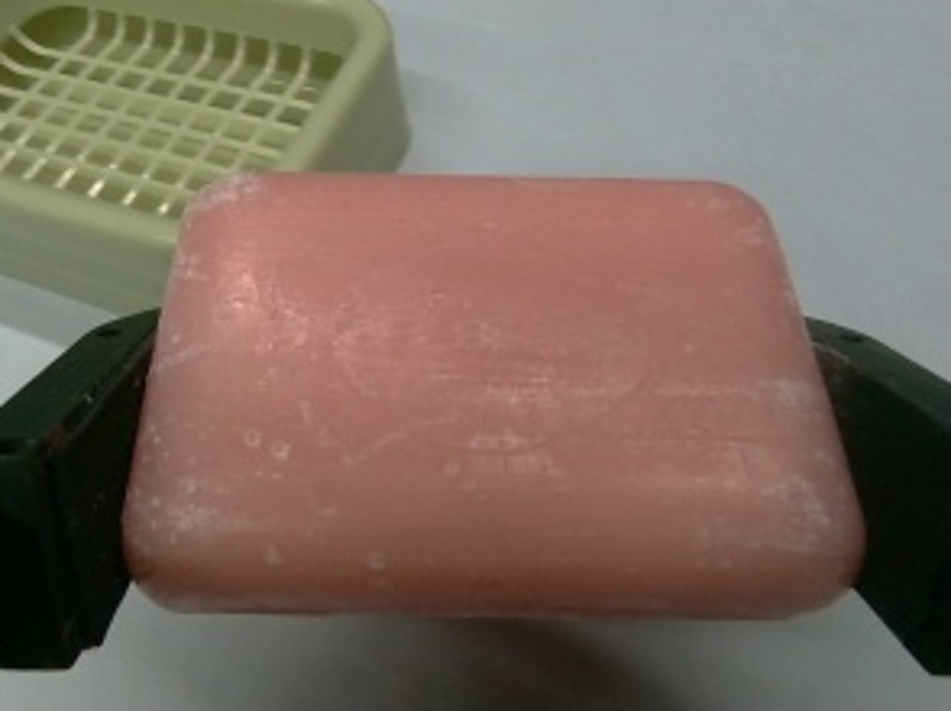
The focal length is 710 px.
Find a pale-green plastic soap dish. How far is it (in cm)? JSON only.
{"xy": [108, 79], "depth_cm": 19.1}
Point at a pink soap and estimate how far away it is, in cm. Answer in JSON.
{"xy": [490, 418], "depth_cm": 6.9}
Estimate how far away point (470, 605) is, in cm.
6.6
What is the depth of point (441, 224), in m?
0.081
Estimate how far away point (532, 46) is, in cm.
20.2
